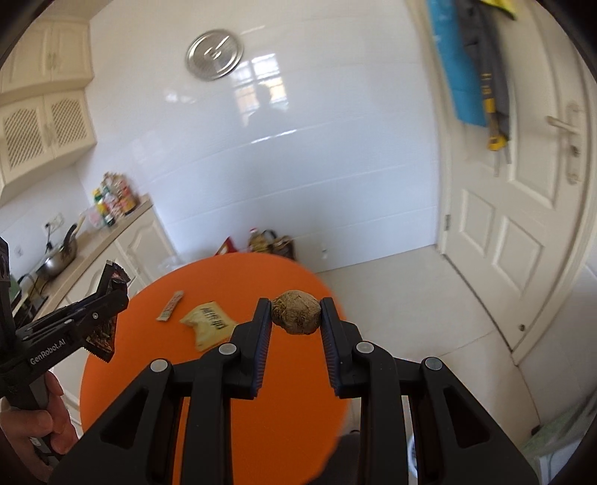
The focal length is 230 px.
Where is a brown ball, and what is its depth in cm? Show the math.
Pixel: (295, 310)
Edge pixels: (271, 312), (320, 312)
Apparent size = 320 - 271 = 49 px
Real size ~ 2.4 cm
Depth = focal length * real size / apparent size = 230 * 2.4 / 49 = 11.3 cm
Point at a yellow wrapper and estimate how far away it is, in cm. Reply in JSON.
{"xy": [212, 325], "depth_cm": 35.2}
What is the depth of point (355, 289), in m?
1.336
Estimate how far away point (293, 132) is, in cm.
108.3
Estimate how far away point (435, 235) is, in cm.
142.6
